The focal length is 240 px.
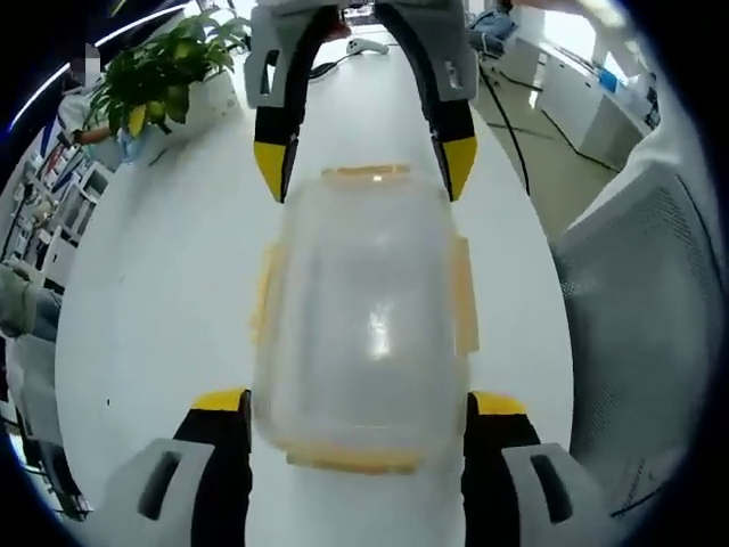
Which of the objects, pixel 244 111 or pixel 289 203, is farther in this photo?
pixel 244 111

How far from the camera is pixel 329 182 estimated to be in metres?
0.247

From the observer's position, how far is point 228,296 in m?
0.211

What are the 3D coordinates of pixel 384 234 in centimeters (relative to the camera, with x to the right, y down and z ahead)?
(2.0, -4.2, 20.8)

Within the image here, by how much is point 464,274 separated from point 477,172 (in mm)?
136

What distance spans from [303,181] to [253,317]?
0.159 metres

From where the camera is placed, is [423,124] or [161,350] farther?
[423,124]

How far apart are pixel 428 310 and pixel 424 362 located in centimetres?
4.0

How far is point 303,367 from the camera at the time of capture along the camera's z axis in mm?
169

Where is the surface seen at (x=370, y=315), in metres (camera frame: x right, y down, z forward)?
(0.007, 0.025, 0.179)

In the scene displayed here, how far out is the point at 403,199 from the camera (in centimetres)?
22.4

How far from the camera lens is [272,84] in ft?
0.275

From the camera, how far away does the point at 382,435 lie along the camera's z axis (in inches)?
5.84

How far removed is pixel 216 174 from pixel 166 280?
174mm

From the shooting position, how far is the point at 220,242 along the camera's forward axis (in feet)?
0.781

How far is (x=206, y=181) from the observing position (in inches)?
11.44

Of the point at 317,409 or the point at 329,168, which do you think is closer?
the point at 317,409

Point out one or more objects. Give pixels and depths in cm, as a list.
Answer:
- food container (362, 325): 17.7 cm
- white table (171, 285): 22.7 cm
